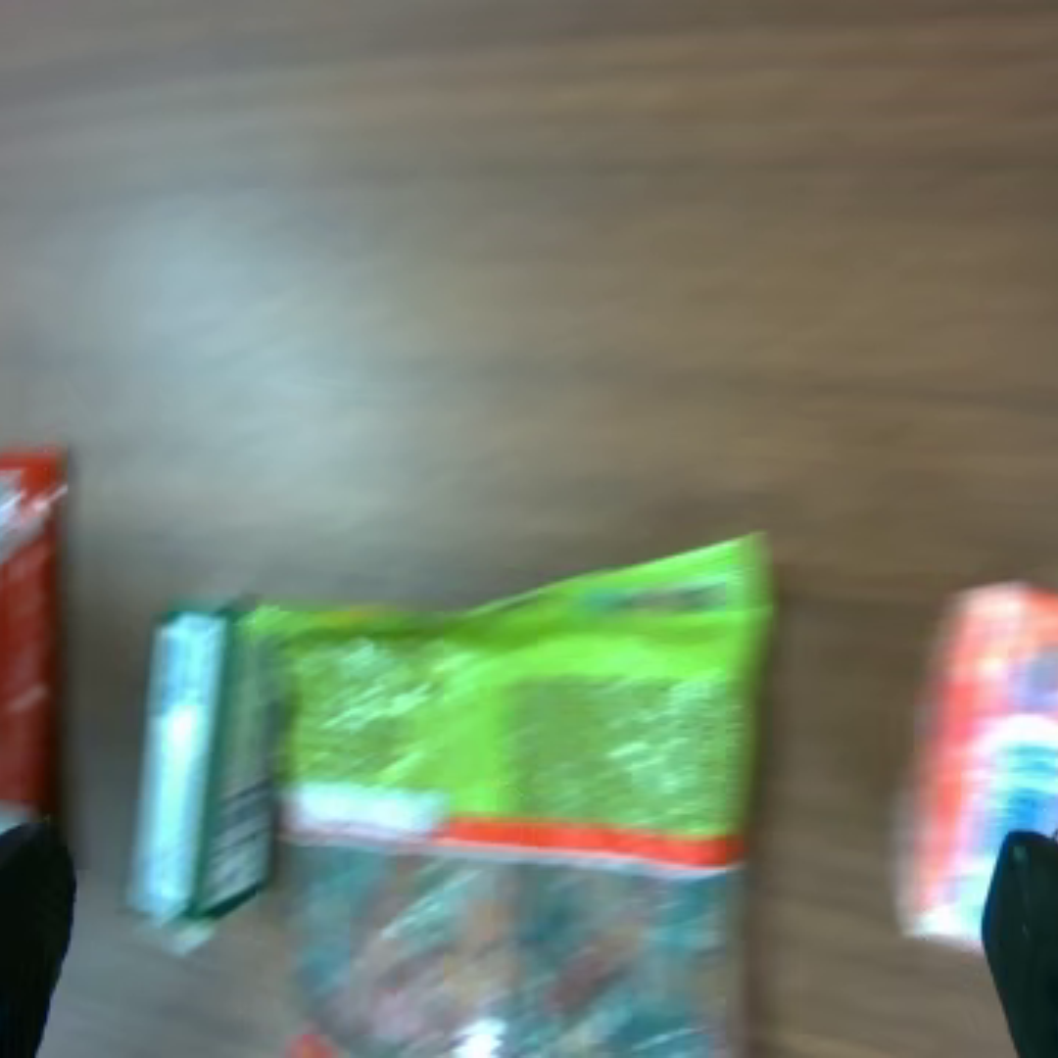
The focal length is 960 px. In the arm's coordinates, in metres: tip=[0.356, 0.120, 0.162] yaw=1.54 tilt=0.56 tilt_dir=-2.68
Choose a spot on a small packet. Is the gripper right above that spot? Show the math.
Small packet: pixel (1024, 715)
Going straight down, the gripper lands at: (703, 694)
Error right in the picture: about 0.068 m
Error up in the picture: about 0.003 m
Picture right, in the arm's axes = (cos(yaw), sin(yaw)) = (cos(1.54), sin(1.54)) = (0.031, 1.000)
Picture up, in the arm's axes = (-sin(yaw), cos(yaw)) = (-1.000, 0.031)
Move = error right * picture right + error up * picture up = 0.068 * (0.031, 1.000) + 0.003 * (-1.000, 0.031) = (-0.001, 0.068) m
Goal = tip + move = (0.356, 0.120) + (-0.001, 0.068) = (0.355, 0.188) m
Distance to move = sqrt((-0.001)^2 + 0.068^2) = 0.068 m
Lined up (within 0.02 m)? 0.068 >= 0.02, so no
